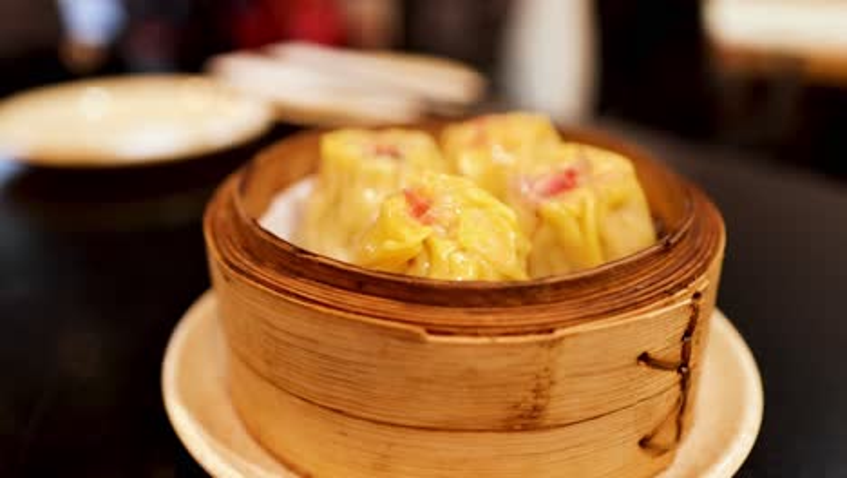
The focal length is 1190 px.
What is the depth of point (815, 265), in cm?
51.2
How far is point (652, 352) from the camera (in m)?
0.328
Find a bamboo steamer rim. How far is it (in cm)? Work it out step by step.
Location: (462, 297)
Opposite edges: (209, 247), (708, 265)
Apparent span = sqrt((708 - 209)^2 + (265 - 247)^2) = 499 px
Physical span: about 13.9 cm
Distance from the camera = focal length * physical span / apparent span = 1190 * 13.9 / 499 = 33.1 cm
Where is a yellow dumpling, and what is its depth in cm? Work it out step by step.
Location: (446, 232)
Opposite edges: (370, 227), (527, 243)
Apparent span = sqrt((527 - 370)^2 + (243 - 227)^2) = 158 px
Physical span: about 4.7 cm
Distance from the camera = focal length * physical span / apparent span = 1190 * 4.7 / 158 = 35.4 cm
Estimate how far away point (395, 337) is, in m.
0.316
